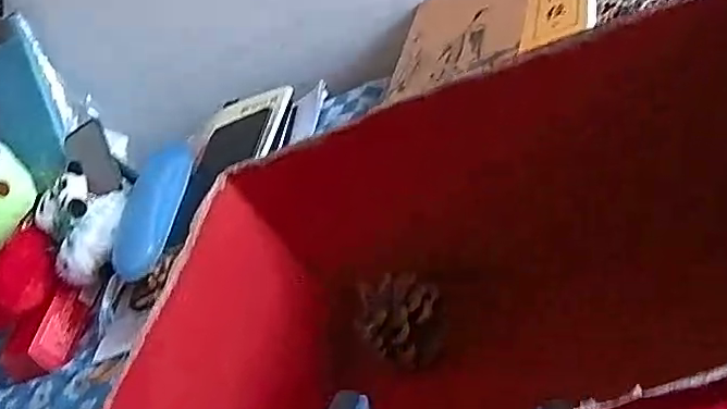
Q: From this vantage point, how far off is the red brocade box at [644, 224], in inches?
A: Roughly 15.2 in
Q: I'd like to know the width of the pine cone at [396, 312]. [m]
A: Roughly 0.043 m
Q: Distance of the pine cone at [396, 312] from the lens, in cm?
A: Roughly 40.1 cm
